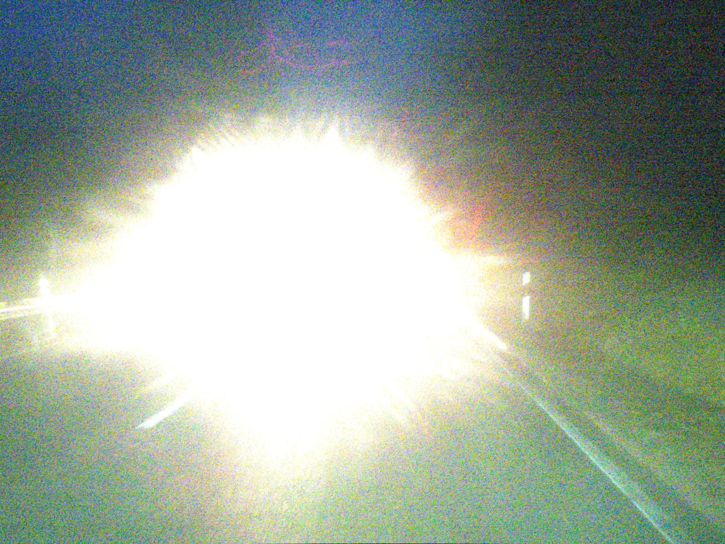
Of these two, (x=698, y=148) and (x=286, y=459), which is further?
(x=698, y=148)

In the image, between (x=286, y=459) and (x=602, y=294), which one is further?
(x=602, y=294)

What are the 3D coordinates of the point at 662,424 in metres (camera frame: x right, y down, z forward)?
(2.30, 1.16, 11.92)

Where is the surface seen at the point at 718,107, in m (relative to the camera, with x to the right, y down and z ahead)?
(6.44, -2.97, 28.05)

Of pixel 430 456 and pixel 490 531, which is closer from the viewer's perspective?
pixel 490 531

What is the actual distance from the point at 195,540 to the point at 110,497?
1534 mm

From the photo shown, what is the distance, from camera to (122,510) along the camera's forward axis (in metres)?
8.88

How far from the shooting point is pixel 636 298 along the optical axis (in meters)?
25.9

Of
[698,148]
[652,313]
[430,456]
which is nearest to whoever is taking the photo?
[430,456]

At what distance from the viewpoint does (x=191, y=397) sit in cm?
1590

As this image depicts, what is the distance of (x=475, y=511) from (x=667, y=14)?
2102 cm

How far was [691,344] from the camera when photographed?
1744cm

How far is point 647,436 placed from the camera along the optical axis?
450 inches

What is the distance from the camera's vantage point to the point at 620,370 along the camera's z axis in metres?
17.4

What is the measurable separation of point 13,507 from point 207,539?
1.45m

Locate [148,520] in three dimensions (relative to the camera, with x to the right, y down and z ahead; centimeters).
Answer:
(-122, 140, 885)

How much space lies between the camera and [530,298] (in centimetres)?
2834

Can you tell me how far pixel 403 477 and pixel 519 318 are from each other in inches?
708

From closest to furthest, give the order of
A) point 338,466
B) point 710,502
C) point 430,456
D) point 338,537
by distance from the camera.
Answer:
point 338,537
point 710,502
point 338,466
point 430,456

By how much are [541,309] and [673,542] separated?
2010 cm

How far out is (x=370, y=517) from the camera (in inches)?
344

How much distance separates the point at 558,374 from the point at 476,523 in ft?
28.3

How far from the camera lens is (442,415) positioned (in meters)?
13.8
